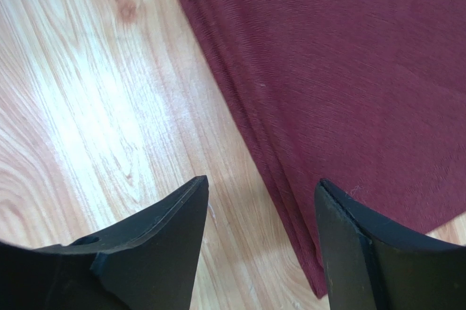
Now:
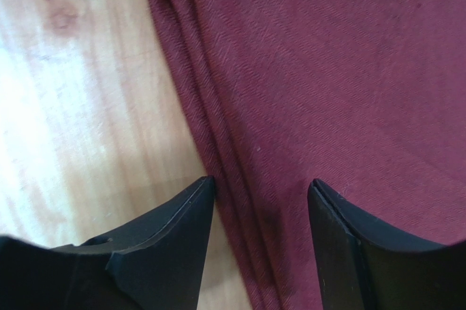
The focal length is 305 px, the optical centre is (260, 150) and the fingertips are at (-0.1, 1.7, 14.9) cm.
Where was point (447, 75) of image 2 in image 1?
out of view
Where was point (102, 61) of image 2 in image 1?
[154, 36]
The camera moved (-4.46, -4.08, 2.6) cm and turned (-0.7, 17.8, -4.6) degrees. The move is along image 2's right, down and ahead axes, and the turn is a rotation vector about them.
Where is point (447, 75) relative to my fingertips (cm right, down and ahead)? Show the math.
Match in image 1: out of view, so can't triangulate
Depth by eye ≈ 24.3 cm
Right of the camera ≈ 15.1 cm
Down from the camera ≈ -6.1 cm
From the fingertips = (right, down, depth) − fingertips = (15.1, -6.1, 24.3) − (-0.1, 1.7, 14.9) = (15.2, -7.8, 9.4) cm
If I closed now, would that point be between the fingertips? no
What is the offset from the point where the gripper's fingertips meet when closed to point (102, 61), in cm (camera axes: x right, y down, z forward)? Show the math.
Match in image 1: (154, 36)
Lens distortion: small
Corrected for the turn = (154, 36) rotated by (0.7, -17.8, 4.6) degrees = (42, -3)
Shift in y = -3 − 61 = -64 px
Pixels from centre = -3 − 150 = -153 px
Depth = (focal length × move down − pixels from centre × move ahead) ÷ shift = (305 × (-4.08) − (-153) × 2.6) ÷ (-64) = (-1244.4 − (-397.8)) ÷ (-64) = -846.6 ÷ (-64) = 13.2 cm
Right of the camera = (x − centre x) × depth ÷ focal length = (102 − 260) × 13.2 ÷ 305 = -6.8 cm
Down from the camera = (y − centre y) × depth ÷ focal length = (61 − 150) × 13.2 ÷ 305 = -3.9 cm
From the fingertips = (right, down, depth) − fingertips = (-6.8, -3.9, 13.2) − (-0.1, 1.7, 14.9) = (-6.7, -5.6, -1.7) cm
If I closed now, would that point be between the fingertips? no
